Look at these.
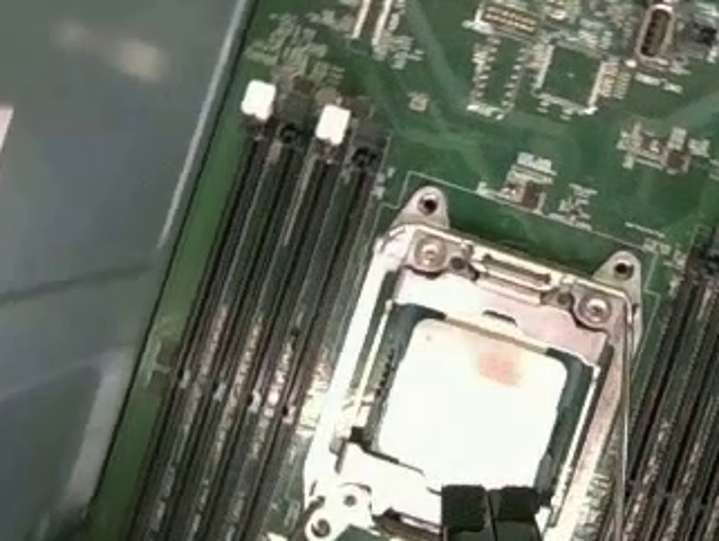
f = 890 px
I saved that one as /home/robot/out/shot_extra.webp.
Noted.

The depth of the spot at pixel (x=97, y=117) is 18.1 cm.
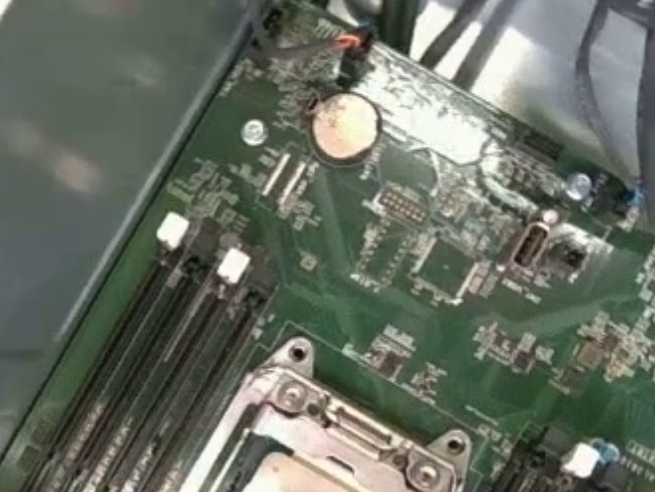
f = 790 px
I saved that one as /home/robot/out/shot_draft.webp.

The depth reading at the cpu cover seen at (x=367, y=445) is 23.3 cm.
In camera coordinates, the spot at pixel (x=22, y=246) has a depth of 17.1 cm.
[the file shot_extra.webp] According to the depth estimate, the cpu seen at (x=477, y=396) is 23.7 cm from the camera.
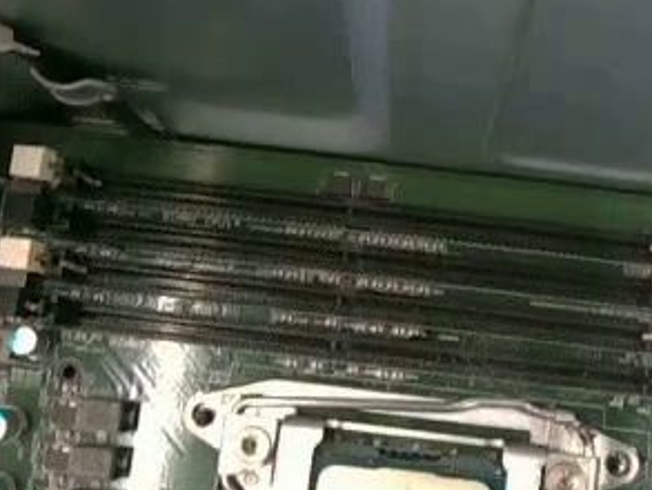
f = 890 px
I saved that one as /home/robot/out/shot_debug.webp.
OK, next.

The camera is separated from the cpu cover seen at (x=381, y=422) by 19.4 cm.
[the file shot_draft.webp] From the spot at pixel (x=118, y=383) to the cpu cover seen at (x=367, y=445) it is 7.8 cm.
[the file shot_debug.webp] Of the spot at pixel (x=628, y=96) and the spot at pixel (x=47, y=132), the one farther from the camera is the spot at pixel (x=47, y=132).
